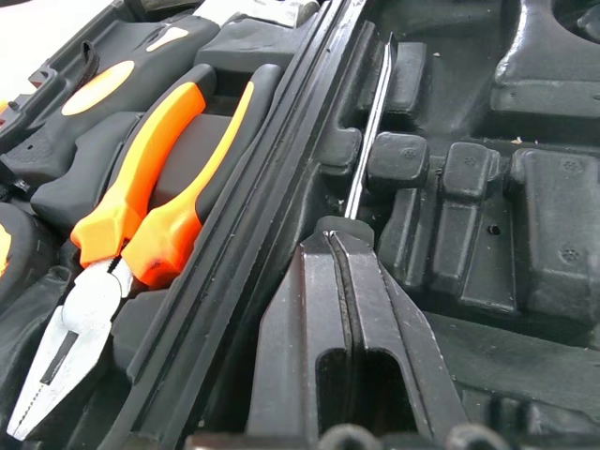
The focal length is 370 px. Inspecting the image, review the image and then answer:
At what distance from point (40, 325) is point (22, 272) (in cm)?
2.0

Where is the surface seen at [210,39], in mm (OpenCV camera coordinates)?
(-42, -86, 171)

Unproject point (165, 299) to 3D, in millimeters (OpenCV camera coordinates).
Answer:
(-36, 19, 98)

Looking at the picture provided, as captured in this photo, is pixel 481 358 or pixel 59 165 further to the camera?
pixel 59 165

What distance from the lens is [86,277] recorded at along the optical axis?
0.370ft

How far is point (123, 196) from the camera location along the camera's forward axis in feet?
0.404

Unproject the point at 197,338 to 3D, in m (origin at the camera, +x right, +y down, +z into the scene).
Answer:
(-0.026, 0.028, 0.092)

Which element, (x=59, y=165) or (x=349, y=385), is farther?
(x=59, y=165)

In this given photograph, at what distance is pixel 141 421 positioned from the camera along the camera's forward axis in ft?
0.277

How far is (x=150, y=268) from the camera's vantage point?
0.109m

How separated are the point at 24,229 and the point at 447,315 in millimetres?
140

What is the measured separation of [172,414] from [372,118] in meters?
0.110

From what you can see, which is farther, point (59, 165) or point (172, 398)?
point (59, 165)

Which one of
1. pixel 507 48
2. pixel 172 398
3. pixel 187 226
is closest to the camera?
pixel 172 398

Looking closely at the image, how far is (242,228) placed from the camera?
10.7 centimetres

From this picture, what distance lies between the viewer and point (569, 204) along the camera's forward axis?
98mm

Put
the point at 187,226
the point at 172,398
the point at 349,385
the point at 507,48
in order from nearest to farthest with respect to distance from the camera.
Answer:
the point at 349,385 → the point at 172,398 → the point at 187,226 → the point at 507,48

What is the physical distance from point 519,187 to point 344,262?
6.2 centimetres

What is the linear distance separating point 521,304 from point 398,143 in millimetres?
58

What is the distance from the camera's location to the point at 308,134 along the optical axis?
0.121 metres

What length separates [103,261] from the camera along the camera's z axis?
0.379ft

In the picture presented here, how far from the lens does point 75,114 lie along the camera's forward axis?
149 mm

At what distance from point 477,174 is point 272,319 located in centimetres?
7.7
